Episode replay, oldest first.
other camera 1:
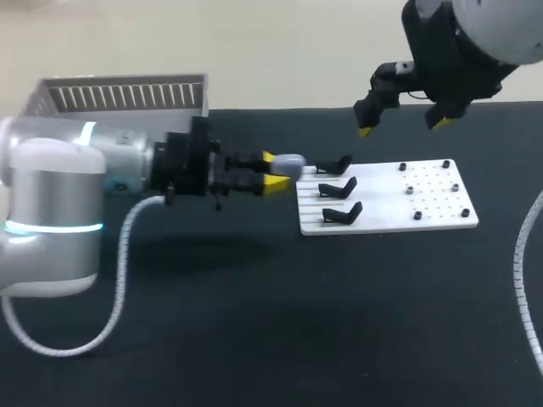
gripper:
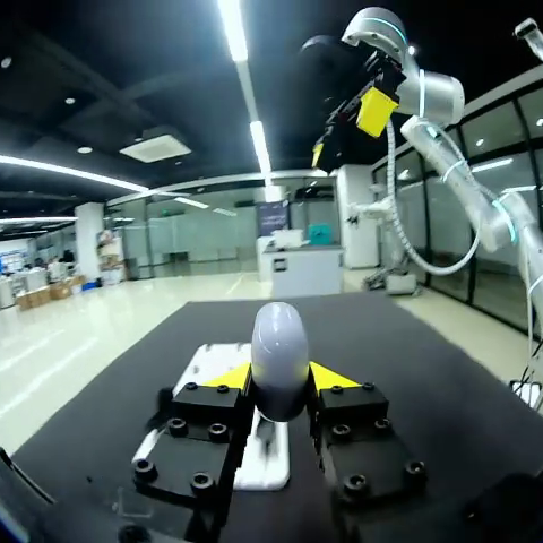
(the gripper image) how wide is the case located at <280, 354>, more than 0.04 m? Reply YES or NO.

NO

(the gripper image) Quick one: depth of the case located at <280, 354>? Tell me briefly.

Estimated at 0.099 m.

